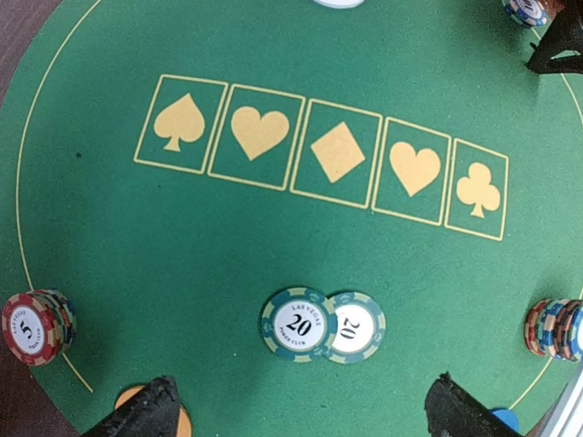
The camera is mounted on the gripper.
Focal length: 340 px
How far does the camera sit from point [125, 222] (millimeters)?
172 mm
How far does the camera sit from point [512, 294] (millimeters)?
178 mm
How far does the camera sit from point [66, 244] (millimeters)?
170 mm
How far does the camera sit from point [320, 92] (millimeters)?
183 mm
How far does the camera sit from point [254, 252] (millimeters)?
174 mm
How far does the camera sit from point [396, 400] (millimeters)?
170 mm
